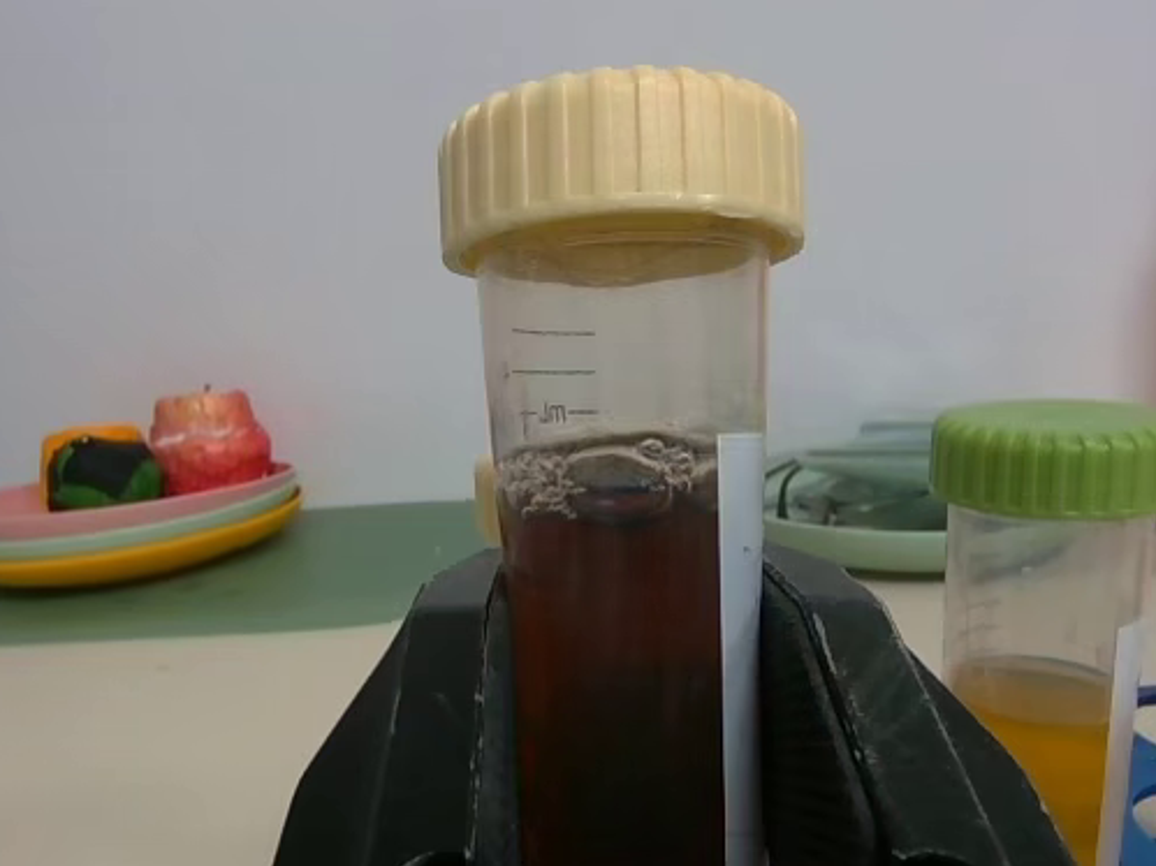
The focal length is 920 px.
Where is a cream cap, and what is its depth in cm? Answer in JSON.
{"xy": [603, 142], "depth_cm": 6.9}
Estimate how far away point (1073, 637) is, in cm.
14.0
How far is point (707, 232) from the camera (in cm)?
7.4
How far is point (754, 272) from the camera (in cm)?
7.9
